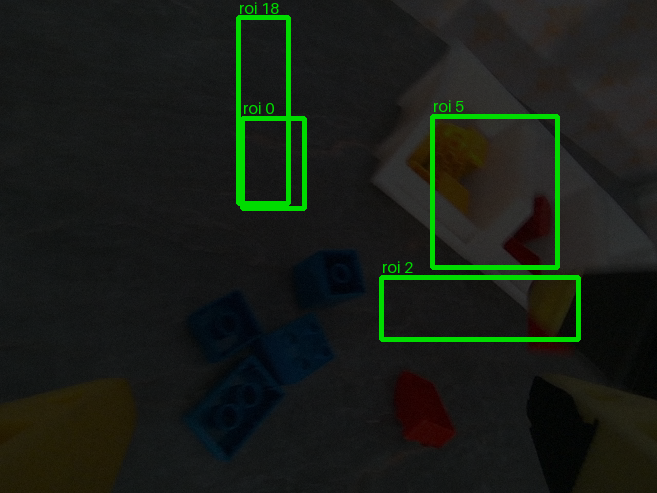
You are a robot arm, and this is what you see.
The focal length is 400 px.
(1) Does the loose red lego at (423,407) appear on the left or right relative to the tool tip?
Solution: Right.
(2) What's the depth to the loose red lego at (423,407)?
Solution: 28.4 cm.
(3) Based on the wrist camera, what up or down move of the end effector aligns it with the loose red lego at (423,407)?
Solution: 15.4 cm down.
